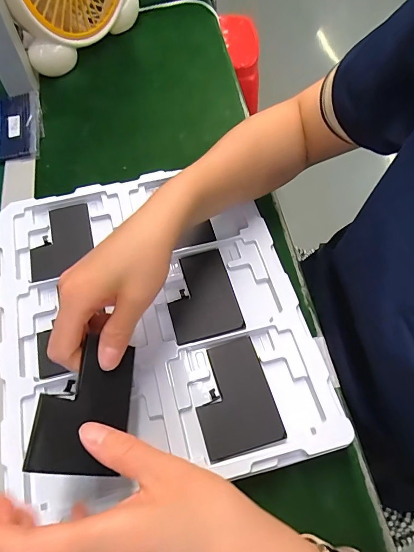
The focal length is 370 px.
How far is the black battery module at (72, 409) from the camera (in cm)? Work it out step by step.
Opposite edges: (95, 333), (70, 475)
True span ≈ 9.9 cm
Span in the image = sqrt((95 - 70)^2 + (475 - 333)^2) = 144 px
Distance = focal length * true span / span in the image = 370 * 9.9 / 144 = 25.4 cm
